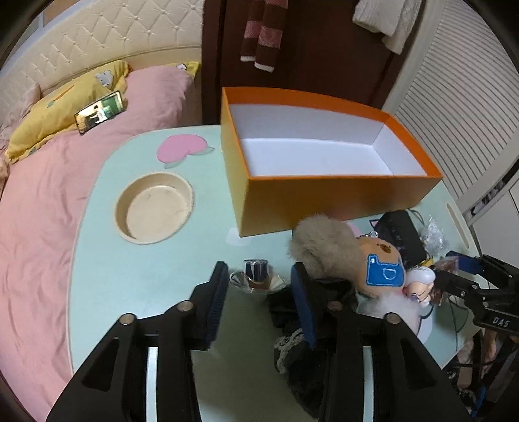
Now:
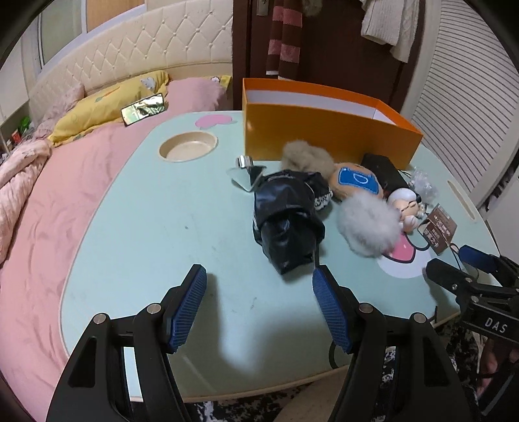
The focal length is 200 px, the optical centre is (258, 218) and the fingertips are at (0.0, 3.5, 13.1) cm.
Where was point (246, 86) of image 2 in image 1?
[229, 99]
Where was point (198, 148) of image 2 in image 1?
[168, 202]
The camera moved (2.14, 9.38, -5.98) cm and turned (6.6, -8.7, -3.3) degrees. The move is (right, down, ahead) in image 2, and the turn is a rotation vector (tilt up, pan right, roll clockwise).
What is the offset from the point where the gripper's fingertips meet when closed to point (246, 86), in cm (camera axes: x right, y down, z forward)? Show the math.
Match in image 1: (229, 99)
Lens distortion: too large to triangulate
Depth ≈ 24.1 cm
Right of the camera ≈ -1.7 cm
Down from the camera ≈ -18.9 cm
Offset = (right, down, depth) − fingertips = (-1.7, -18.9, 24.1) − (0.0, 3.5, 13.1) = (-1.7, -22.4, 11.0) cm
Between the fingers? no
